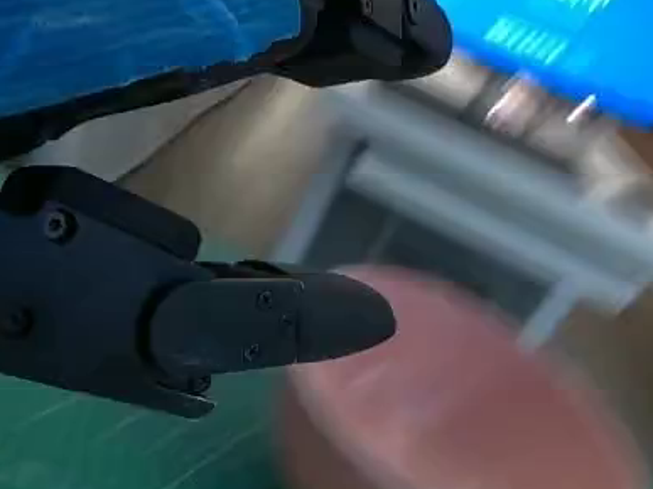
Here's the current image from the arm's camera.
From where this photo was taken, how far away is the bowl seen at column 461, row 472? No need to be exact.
The depth is 39 cm.
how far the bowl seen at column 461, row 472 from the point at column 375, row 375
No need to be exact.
About 7 cm.
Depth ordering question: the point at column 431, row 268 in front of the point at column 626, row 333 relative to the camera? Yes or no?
yes
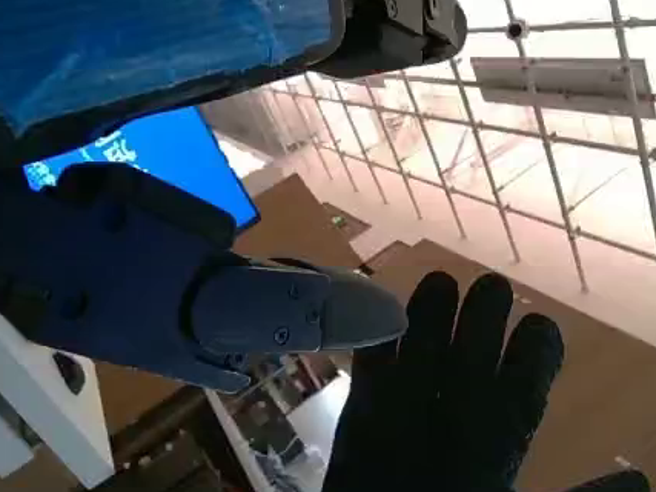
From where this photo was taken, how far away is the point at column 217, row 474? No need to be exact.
The depth is 274 cm.
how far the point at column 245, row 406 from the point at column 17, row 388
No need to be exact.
About 255 cm.
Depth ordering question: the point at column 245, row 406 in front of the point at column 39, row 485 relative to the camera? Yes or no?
no
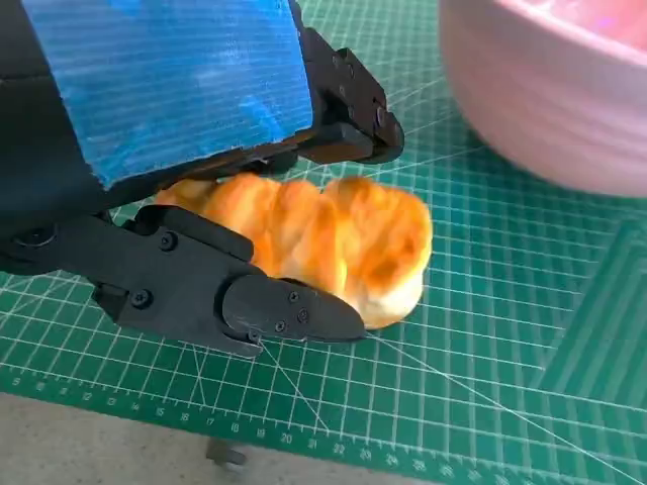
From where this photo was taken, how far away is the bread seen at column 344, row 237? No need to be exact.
The depth is 13 cm.
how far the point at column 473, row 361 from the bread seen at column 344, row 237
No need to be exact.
About 8 cm.
